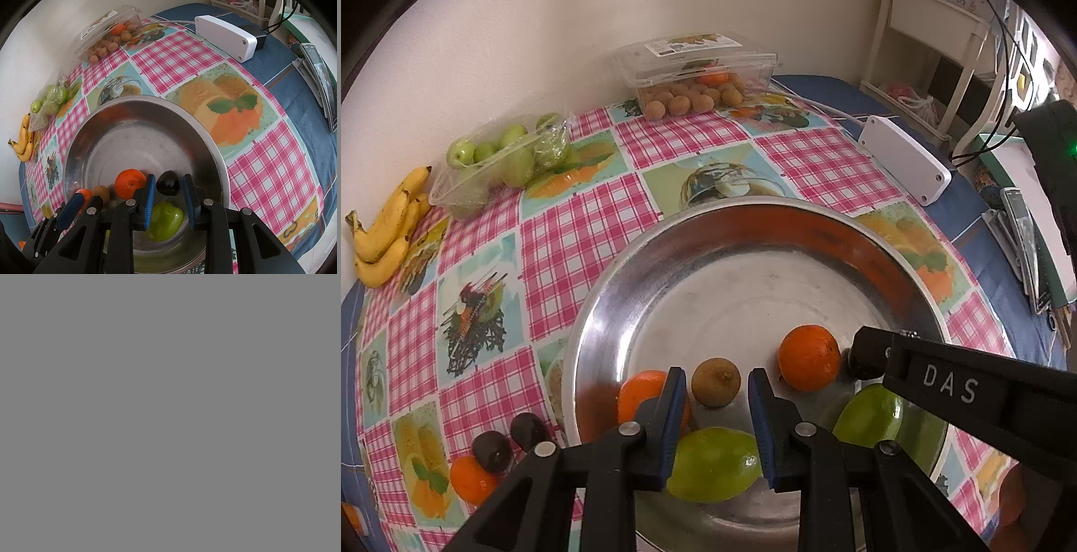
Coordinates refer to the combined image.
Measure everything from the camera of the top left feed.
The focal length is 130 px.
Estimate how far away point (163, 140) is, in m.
0.16
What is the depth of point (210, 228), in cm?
5.7
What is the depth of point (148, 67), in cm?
19.1
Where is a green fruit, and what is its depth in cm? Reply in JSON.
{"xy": [165, 221], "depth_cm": 10.9}
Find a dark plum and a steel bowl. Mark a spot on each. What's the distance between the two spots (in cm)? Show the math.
Dark plum: at (168, 183), depth ≈ 12.3 cm
Steel bowl: at (210, 138), depth ≈ 11.3 cm
Offset in the image plane ≈ 5.8 cm
Depth offset = 12.3 - 11.3 = 1.0 cm
Distance = sqrt(offset in the image plane^2 + depth offset^2) = sqrt(5.8^2 + 1.0^2) = 5.9 cm
